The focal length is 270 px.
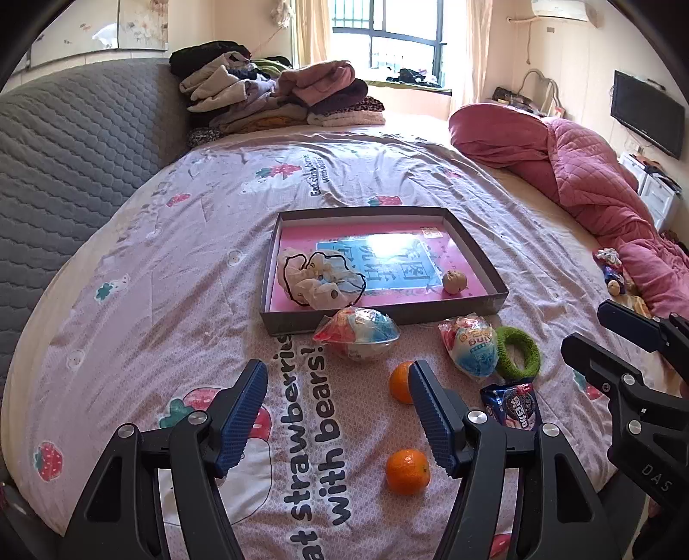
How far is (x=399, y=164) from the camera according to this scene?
2.112 feet

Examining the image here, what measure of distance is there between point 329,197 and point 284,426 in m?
0.434

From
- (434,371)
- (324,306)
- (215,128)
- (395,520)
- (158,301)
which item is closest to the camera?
(395,520)

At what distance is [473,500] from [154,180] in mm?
1008

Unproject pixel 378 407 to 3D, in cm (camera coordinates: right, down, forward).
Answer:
(3.5, 10.3, 22.9)

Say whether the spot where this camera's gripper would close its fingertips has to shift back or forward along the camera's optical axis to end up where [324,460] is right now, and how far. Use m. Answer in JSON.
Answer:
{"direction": "forward", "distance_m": 0.065}

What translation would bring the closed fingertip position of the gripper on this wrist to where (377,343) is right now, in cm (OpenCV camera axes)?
(3.3, 0.8, 10.4)

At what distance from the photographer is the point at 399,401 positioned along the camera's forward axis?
22.6 cm

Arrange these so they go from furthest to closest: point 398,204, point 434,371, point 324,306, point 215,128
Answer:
point 215,128
point 398,204
point 324,306
point 434,371

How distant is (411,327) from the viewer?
0.298 m

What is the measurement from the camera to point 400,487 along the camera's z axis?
16.2cm

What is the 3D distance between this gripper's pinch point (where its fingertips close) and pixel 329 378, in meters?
0.131

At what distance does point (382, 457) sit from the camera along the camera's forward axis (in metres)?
0.198

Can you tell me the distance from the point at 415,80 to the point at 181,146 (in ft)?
8.708

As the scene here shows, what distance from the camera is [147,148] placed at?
709mm

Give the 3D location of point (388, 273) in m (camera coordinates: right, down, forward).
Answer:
(0.065, -0.030, 0.356)

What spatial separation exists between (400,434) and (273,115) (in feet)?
4.396

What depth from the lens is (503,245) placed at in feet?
1.341

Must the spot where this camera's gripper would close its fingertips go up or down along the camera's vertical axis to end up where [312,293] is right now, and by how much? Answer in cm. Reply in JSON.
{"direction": "up", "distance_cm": 3.7}

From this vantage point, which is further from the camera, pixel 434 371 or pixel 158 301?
pixel 158 301

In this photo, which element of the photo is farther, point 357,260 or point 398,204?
point 398,204

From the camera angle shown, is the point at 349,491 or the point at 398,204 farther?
the point at 398,204

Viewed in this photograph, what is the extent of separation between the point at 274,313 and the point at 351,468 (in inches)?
6.68

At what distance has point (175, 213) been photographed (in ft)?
1.586

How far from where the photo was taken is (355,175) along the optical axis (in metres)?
0.595

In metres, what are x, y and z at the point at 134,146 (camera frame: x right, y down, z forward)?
(-0.747, -0.539, 0.627)

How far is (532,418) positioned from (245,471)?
0.271m
